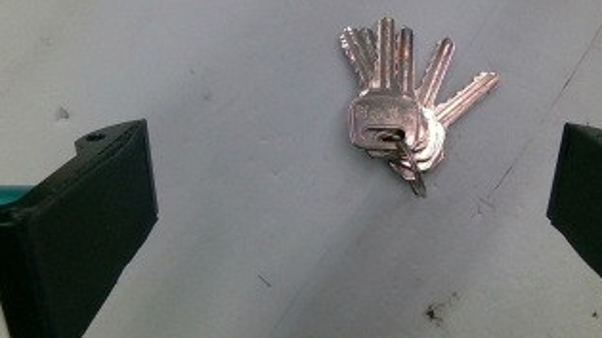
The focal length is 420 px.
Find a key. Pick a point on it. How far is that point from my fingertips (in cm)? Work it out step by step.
Where the fingertips would meet: at (345, 142), depth: about 11.4 cm
Key: at (385, 111), depth: about 15.1 cm
Ahead = object depth - fingertip depth = 15.1 - 11.4 = 3.7 cm
Right of the fingertips: about 1.8 cm
Down from the fingertips: about -0.9 cm
Total distance = sqrt(ahead^2 + right^2 + down^2) = sqrt(3.7^2 + 1.8^2 + (-0.9)^2) = 4.2 cm
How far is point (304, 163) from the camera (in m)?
0.15
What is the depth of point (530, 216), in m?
0.14
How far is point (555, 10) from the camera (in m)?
0.16
